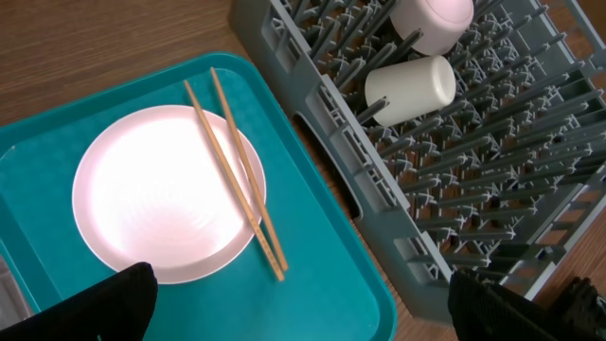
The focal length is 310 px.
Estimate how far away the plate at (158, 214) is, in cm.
31.9
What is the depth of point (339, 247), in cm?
38.2
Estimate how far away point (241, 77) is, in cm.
38.9
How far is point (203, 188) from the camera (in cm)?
34.3
